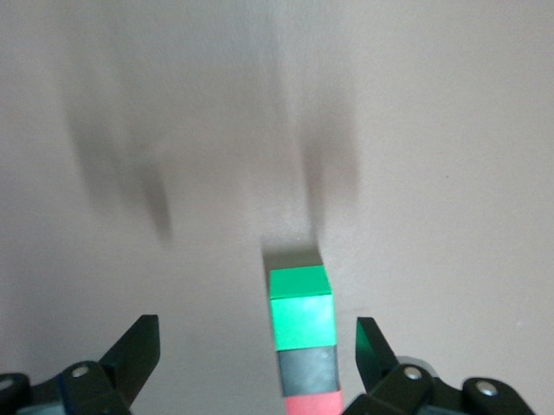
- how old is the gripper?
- can't tell from the photo
- Quick one: depth of the spot at (437, 402)?
- 10 cm
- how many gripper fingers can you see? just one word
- two
- Report the depth value at the green cube at pixel (300, 307).
- 18 cm
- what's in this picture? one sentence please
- a green block, a dark grey block and a pinkish red block are lined up between the black fingers of a gripper, against a plain light grey surface with soft shadows.
